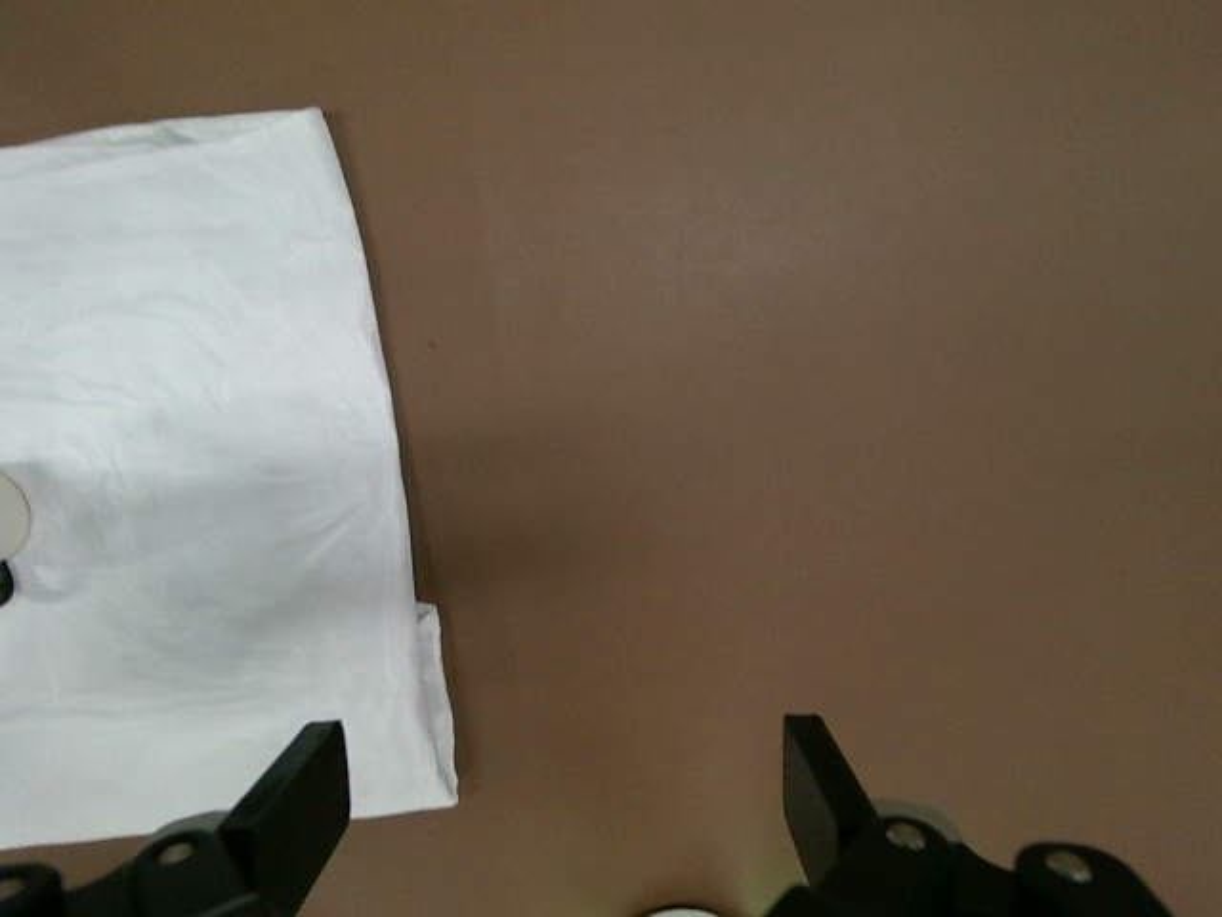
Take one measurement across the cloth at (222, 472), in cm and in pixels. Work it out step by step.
Physical size ≈ 32.4 cm
Endpoints: (24, 489), (398, 457)
Size in pixels = √((398 - 24)² + (489 - 457)²) = 375 px
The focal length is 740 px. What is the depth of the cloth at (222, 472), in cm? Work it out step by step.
Depth = focal length · physical size / size in pixels = 740 · 32.4 / 375 = 63.9 cm
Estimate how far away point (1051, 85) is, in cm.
57.0
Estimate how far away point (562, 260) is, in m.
0.598
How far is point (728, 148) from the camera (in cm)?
58.1
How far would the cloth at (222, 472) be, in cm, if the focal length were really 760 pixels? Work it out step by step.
Depth = focal length · physical size / size in pixels = 760 · 32.4 / 375 = 65.7 cm
